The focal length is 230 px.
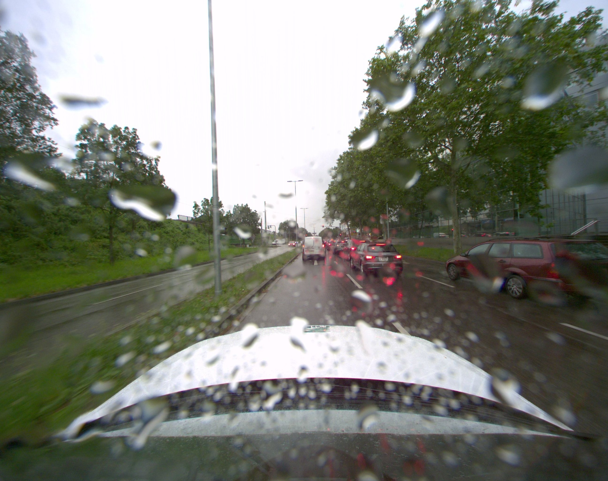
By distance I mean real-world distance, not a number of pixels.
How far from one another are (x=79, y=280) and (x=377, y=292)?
12.7 meters

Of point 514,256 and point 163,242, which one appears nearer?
point 514,256

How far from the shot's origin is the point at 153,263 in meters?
17.3

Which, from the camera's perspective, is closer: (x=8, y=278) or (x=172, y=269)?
(x=8, y=278)

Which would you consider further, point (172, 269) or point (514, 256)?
point (172, 269)

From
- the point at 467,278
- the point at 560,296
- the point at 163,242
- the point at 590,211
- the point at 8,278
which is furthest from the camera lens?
the point at 590,211

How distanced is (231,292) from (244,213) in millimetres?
39729

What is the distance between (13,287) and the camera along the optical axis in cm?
846

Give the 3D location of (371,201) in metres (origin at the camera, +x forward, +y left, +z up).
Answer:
(33.65, -9.32, 5.47)

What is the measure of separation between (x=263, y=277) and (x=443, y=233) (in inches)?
1258

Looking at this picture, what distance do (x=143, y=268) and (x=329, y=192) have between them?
76.0ft

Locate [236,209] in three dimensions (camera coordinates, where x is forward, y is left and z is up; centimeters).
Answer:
(4446, 1406, 567)

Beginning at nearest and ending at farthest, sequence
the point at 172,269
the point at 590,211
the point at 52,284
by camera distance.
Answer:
the point at 52,284, the point at 172,269, the point at 590,211

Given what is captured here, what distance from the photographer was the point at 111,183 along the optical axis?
1501 cm

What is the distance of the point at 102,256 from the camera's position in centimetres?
1813

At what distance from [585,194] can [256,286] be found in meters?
47.9

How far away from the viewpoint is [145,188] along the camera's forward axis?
15157mm

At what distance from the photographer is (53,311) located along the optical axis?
8.71m

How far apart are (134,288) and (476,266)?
15.6 m

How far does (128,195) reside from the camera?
1369 centimetres

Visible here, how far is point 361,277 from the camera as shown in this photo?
30.1 ft

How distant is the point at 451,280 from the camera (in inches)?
319

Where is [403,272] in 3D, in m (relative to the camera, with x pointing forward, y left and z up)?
(9.27, -3.87, -1.35)
